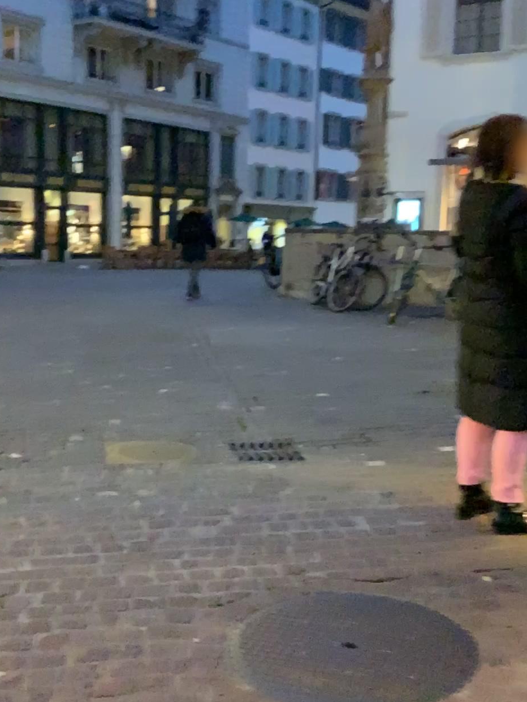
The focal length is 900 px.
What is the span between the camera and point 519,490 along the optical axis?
12.7 feet

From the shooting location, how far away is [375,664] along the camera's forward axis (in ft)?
8.35

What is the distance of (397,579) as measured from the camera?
3122 mm

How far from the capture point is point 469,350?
354 cm

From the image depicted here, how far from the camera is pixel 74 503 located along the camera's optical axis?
3.92m

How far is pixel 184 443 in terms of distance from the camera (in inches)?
191

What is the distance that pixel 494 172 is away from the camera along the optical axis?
3381mm

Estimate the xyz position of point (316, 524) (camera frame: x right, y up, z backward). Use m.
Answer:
(0.22, -0.71, -3.69)

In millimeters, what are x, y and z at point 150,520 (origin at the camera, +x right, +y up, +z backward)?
(-460, -692, -3715)

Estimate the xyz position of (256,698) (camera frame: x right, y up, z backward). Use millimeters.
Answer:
(-17, -904, -2372)

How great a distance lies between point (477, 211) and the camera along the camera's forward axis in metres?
3.45

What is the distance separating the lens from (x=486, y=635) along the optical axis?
8.86 feet
